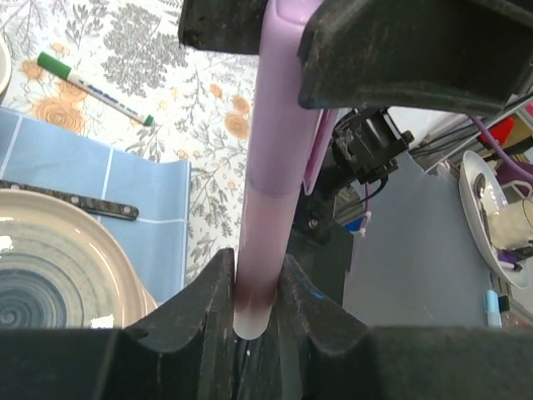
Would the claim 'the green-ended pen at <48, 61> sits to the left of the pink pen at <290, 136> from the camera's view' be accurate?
yes

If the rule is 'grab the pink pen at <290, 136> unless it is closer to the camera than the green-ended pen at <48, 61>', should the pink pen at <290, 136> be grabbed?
no

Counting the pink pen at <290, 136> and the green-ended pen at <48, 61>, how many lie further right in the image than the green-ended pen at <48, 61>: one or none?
one

